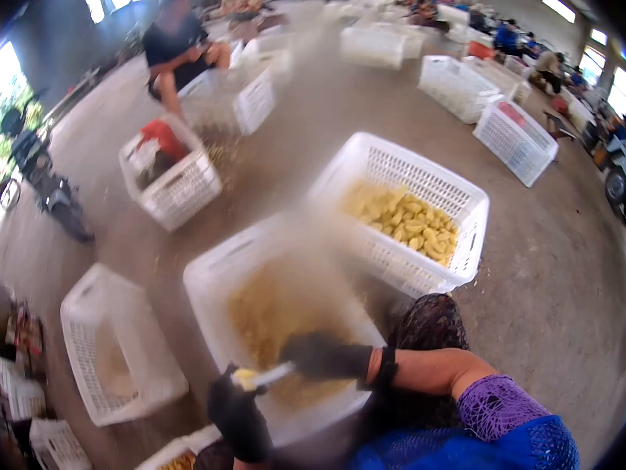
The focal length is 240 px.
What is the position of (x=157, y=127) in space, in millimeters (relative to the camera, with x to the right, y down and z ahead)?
(-799, -567, 968)

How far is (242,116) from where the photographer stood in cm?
111.3

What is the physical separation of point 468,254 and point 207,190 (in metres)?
1.017

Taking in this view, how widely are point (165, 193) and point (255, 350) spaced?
2.218 feet

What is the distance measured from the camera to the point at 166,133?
100.6 centimetres

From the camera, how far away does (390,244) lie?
67.0 cm

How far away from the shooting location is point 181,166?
0.778 metres

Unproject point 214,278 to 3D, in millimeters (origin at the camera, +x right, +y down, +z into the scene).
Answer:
(-284, 126, 647)

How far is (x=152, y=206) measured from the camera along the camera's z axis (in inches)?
30.96

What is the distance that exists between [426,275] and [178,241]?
37.53 inches

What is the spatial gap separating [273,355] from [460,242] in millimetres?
742

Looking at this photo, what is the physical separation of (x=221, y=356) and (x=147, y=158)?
1.102m

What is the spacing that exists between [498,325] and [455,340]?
0.647 meters

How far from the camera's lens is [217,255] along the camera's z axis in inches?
25.27

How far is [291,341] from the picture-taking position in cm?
72.2

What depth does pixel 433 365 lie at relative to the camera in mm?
286

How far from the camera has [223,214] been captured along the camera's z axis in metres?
1.052

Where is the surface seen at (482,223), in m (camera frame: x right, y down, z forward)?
(0.519, -0.038, 0.606)
